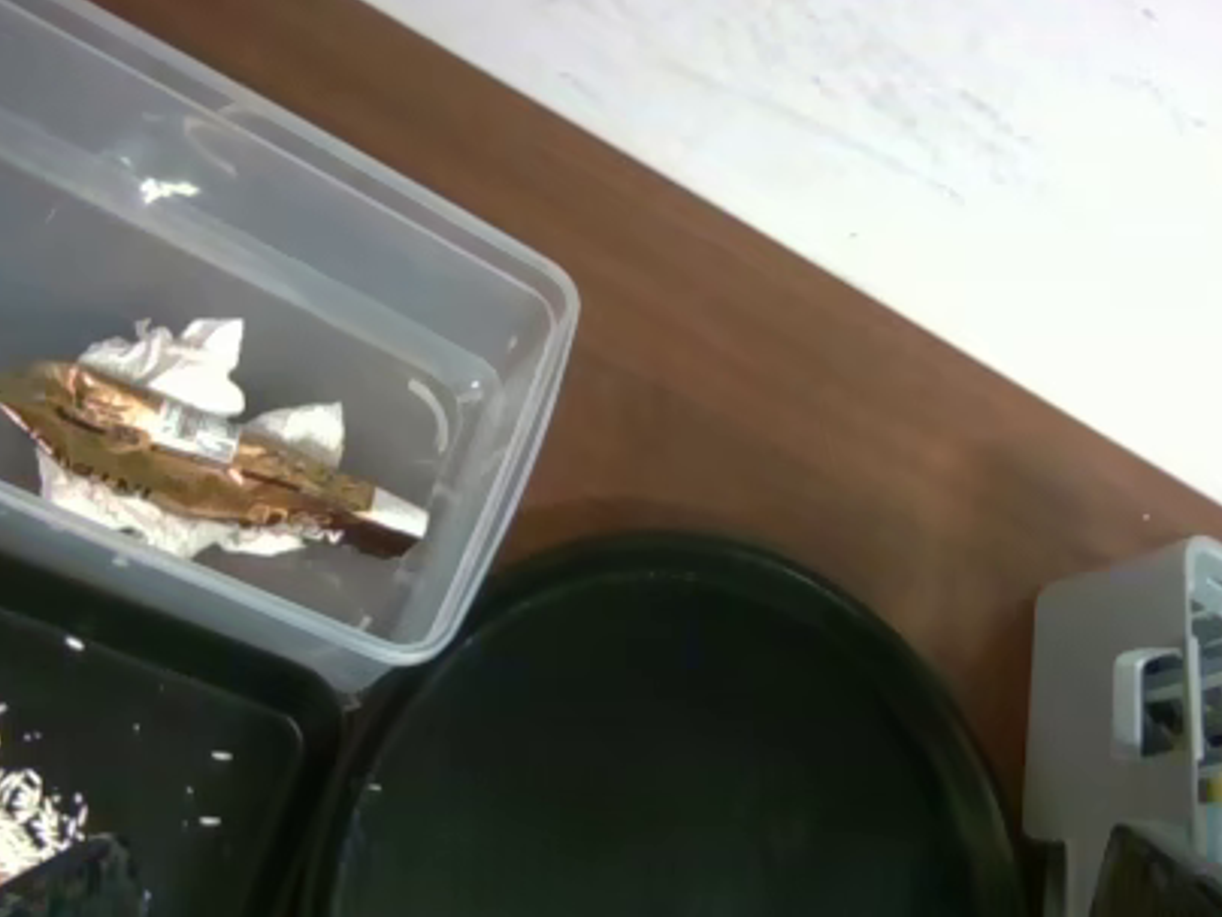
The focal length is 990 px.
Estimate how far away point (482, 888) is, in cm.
41.4
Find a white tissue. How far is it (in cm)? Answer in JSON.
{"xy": [179, 367], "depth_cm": 38.1}
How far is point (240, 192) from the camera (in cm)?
42.3
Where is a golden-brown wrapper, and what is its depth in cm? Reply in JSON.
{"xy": [131, 440], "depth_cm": 36.5}
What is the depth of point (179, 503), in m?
0.370
